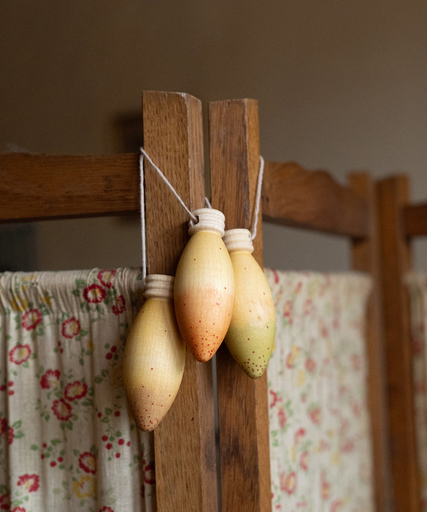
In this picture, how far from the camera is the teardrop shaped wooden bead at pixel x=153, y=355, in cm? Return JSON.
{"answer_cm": 33.8}
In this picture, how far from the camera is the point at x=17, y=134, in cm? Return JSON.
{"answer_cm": 53.6}
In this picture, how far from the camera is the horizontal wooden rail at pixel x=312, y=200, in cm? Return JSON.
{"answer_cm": 49.9}
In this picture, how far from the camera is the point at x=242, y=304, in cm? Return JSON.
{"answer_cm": 34.6}
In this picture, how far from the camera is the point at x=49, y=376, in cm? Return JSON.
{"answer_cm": 40.2}
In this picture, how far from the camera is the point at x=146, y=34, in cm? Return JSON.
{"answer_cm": 59.8}
